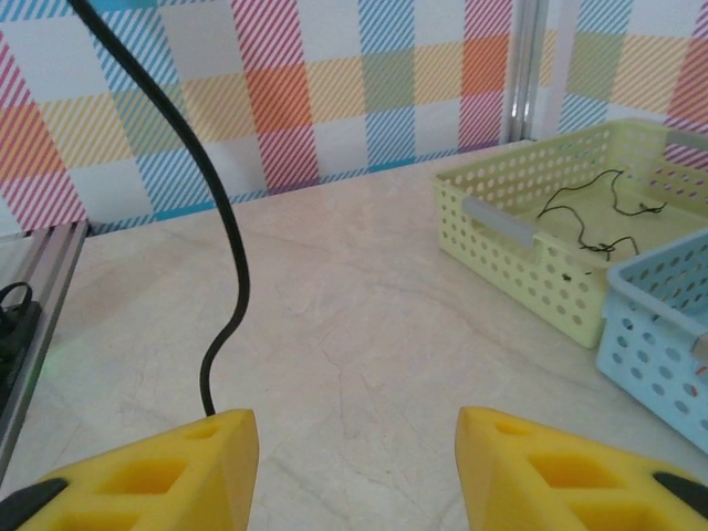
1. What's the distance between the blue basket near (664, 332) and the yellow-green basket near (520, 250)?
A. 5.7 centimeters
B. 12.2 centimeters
B.
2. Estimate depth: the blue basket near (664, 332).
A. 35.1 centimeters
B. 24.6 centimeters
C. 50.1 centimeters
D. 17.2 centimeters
B.
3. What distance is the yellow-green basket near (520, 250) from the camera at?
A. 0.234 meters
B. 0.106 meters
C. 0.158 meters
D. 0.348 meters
D.
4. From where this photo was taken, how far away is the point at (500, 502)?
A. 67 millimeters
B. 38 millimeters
A.
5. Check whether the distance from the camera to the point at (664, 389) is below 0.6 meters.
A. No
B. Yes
B.
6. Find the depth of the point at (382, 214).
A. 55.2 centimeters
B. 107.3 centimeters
A.
